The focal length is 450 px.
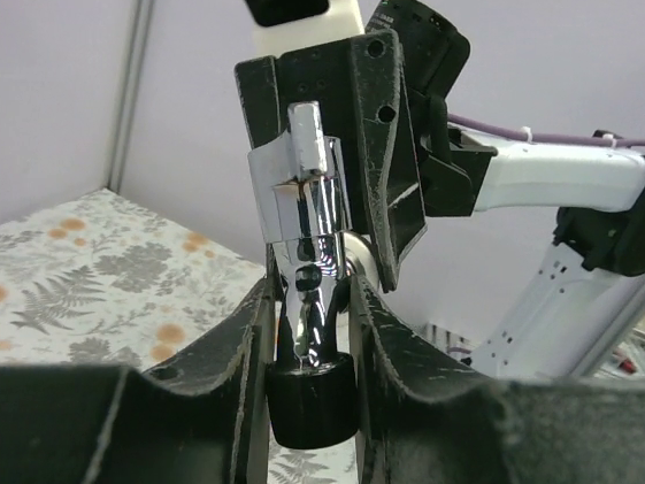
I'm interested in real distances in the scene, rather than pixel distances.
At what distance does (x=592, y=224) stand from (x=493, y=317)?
471mm

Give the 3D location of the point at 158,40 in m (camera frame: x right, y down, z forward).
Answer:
(-0.309, -0.379, 0.830)

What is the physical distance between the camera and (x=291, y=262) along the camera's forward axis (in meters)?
0.123

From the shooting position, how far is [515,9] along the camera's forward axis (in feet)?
2.188

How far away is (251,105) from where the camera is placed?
21.9 centimetres

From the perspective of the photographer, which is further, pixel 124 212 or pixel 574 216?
pixel 124 212

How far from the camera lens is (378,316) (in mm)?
107

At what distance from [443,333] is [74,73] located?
2.683 ft

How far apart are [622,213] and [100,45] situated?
0.811 m

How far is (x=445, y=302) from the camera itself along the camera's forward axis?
89.8cm

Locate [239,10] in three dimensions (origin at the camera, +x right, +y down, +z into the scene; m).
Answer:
(-0.146, -0.407, 0.777)

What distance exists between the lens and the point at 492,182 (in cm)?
35.8

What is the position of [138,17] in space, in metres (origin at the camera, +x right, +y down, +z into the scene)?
(-0.336, -0.410, 0.804)

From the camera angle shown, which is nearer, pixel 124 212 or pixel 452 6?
pixel 452 6

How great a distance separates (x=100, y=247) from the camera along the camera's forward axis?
2.473 feet

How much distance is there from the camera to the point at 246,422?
7.8 centimetres

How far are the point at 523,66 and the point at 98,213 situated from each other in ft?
2.564

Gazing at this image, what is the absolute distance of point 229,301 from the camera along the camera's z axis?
2.474 feet

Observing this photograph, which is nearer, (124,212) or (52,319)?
(52,319)

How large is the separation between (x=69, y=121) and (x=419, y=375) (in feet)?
2.843

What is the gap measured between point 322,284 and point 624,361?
1.186 metres

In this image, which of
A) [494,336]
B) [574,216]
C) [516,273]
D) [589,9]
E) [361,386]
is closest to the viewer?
[361,386]

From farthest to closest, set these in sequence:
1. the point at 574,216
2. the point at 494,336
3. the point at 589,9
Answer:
the point at 589,9
the point at 494,336
the point at 574,216
